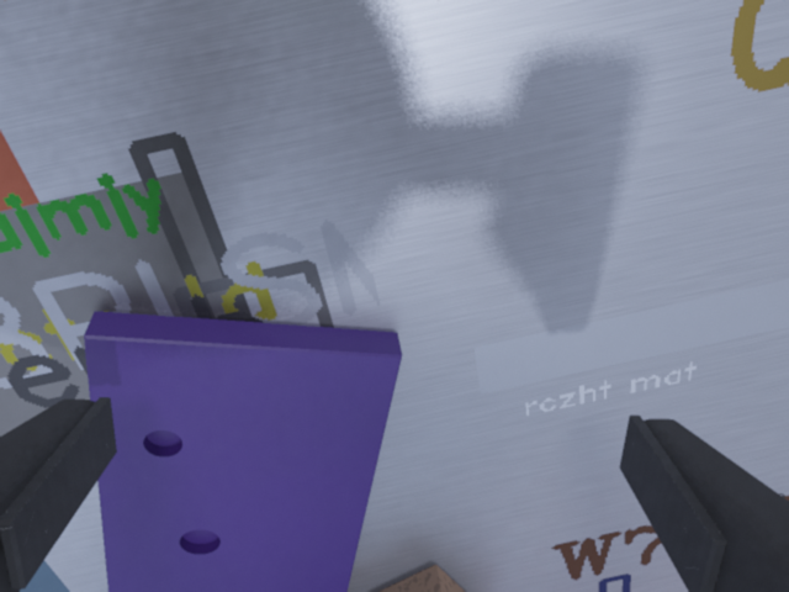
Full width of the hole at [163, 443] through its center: 9 mm
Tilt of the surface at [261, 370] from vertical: 90 deg
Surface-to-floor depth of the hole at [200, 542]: 3 mm
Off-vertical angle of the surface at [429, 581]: 0 deg
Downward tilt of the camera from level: 55 deg
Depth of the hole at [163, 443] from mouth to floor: 3 mm
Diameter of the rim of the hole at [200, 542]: 10 mm
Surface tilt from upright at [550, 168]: 90 deg
